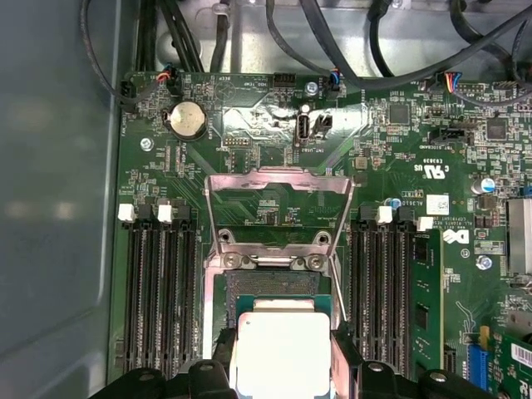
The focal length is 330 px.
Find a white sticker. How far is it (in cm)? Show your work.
Location: (436, 203)
Edge pixels: (426, 204), (448, 204)
Apparent size = 448 - 426 = 22 px
Real size ≈ 1.3 cm
Distance = focal length * real size / apparent size = 330 * 1.3 / 22 = 19.5 cm
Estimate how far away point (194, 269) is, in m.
0.184
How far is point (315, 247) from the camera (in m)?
0.182
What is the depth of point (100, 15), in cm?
16.8
